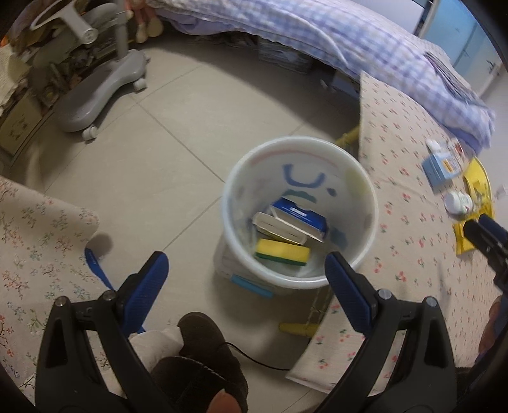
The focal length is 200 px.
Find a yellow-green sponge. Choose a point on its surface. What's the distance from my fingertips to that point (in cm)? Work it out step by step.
Where the fingertips would meet: at (246, 251), depth ≈ 13.1 cm
Yellow-green sponge: at (270, 250), depth ≈ 30.2 cm
Forward = object depth − fingertip depth = 30.2 − 13.1 = 17.1 cm
Right of the fingertips ≈ 3.9 cm
Down from the fingertips ≈ 4.5 cm
Distance = √(forward² + right² + down²) = √(17.1² + 3.9² + 4.5²) = 18.1 cm
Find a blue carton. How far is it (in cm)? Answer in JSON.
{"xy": [307, 221], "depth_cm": 30.0}
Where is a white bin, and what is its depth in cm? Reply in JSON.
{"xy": [307, 171], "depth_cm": 29.3}
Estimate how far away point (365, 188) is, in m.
0.206
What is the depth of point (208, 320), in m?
0.389
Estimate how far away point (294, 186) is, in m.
0.337
